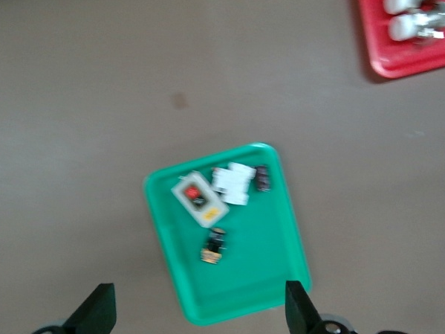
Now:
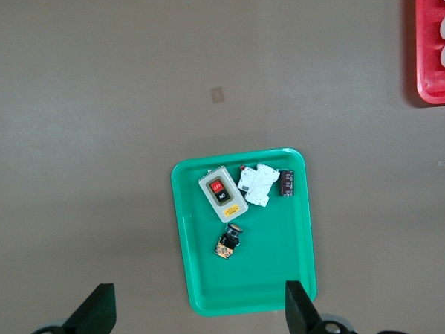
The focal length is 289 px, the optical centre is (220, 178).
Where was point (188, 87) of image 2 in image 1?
[148, 97]
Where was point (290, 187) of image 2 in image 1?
[266, 182]
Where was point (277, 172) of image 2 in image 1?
[251, 169]
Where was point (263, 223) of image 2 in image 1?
[246, 222]
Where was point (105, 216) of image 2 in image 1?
[84, 240]
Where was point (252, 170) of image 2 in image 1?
[225, 170]
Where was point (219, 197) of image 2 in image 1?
[196, 202]
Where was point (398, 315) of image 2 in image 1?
[394, 292]
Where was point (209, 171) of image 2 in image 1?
[181, 178]
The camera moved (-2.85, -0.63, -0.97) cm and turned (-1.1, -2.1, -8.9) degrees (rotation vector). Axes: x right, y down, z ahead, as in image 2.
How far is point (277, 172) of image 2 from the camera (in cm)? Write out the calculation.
Same point in image 1: (251, 169)
Lens distortion: small
Without the rotation = (251, 169) rotated by (1.1, 2.1, 8.9) degrees = (263, 169)
Shift in x = 263 − 277 = -14 px
Pixels from centre = 263 − 220 = 43 px
Depth = (focal length × move right − pixels from centre × move ahead) / shift = (289 × (-2.85) − 43 × (-0.97)) / (-14) = (-823.65 − (-41.71)) / (-14) = -781.94 / (-14) = 55.9 cm
